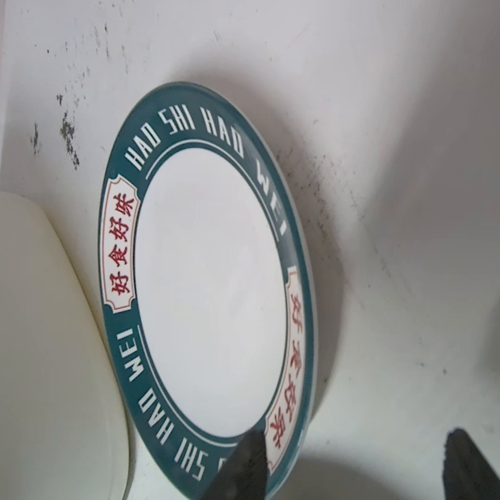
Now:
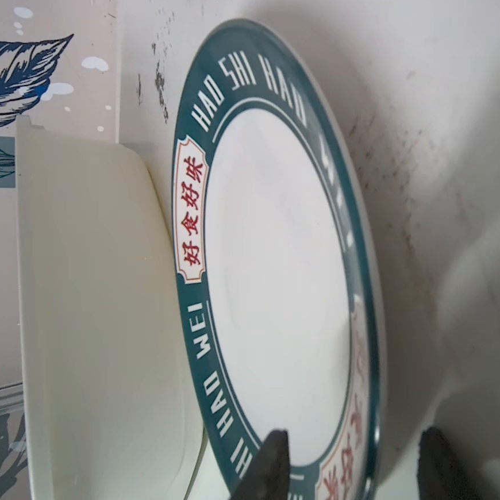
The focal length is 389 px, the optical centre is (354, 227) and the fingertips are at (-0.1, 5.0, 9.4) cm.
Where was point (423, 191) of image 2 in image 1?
[328, 193]
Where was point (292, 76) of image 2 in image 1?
[231, 120]
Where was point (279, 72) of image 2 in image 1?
[219, 119]
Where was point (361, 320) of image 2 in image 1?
[296, 284]
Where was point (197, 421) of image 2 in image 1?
[126, 449]
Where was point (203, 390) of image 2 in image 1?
[138, 409]
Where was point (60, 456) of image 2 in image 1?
out of view
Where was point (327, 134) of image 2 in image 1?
[263, 158]
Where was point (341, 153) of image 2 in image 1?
[276, 169]
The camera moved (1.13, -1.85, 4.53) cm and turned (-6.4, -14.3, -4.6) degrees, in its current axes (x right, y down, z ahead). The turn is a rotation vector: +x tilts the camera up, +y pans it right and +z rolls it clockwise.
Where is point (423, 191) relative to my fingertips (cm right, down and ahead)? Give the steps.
In image 1: (328, 193)
Lens distortion: small
Without the rotation = (328, 193) rotated by (6.4, 14.3, 4.6) degrees = (431, 149)
Parallax in y = 149 − 191 = -42 px
Pixels from centre = 149 − 227 = -78 px
Depth = (focal length × move down − pixels from centre × move ahead) ÷ parallax = (389 × (-1.85) − (-78) × 4.53) ÷ (-42) = (-719.65 − (-353.34)) ÷ (-42) = -366.31 ÷ (-42) = 8.7 cm
Right of the camera = (x − centre x) × depth ÷ focal length = (423 − 354) × 8.7 ÷ 389 = 1.5 cm
Down from the camera = (y − centre y) × depth ÷ focal length = (191 − 227) × 8.7 ÷ 389 = -0.8 cm
Offset = (right, down, depth) − fingertips = (1.5, -0.8, 8.7) − (-0.1, 5.0, 9.4) = (1.6, -5.8, -0.7) cm
Would closing now pinch that exact spot? no
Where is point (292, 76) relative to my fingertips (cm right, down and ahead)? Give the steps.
In image 1: (231, 120)
Lens distortion: small
Without the rotation = (231, 120) rotated by (6.4, 14.3, 4.6) degrees = (340, 72)
Parallax in x = 340 − 292 = 48 px
Pixels from centre = 340 − 354 = -14 px
Depth = (focal length × move right − pixels from centre × move ahead) ÷ parallax = (389 × 1.13 − (-14) × 4.53) ÷ 48 = (439.57 − (-63.42)) ÷ 48 = 502.99 ÷ 48 = 10.5 cm
Right of the camera ≈ -1.7 cm
Down from the camera ≈ -3.8 cm
Offset = (right, down, depth) − fingertips = (-1.7, -3.8, 10.5) − (-0.1, 5.0, 9.4) = (-1.6, -8.8, 1.1) cm
Would closing now pinch that exact spot? no
